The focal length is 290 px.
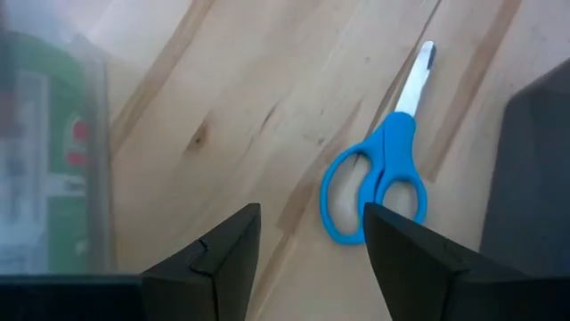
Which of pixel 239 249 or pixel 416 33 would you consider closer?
pixel 239 249

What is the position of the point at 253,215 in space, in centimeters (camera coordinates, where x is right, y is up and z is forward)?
(-1.1, -1.7, 9.3)

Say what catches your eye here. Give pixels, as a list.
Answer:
- green tube (44, 152)

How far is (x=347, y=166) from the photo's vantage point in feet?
0.544

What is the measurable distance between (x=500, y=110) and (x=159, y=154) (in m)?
0.205

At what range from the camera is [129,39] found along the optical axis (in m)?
0.176

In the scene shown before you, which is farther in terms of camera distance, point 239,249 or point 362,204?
point 362,204

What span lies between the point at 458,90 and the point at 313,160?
0.325 ft

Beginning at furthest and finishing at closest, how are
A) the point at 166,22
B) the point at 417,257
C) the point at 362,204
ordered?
1. the point at 166,22
2. the point at 362,204
3. the point at 417,257

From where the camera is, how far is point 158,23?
7.01 inches

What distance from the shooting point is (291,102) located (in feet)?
0.563

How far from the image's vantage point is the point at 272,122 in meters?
0.170

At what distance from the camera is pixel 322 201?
157mm

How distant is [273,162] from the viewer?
166 millimetres

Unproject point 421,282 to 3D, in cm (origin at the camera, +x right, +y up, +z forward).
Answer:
(3.3, -2.9, 6.9)

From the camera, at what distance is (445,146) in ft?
0.554

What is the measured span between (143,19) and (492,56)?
0.716 ft

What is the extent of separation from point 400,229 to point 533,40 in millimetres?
185
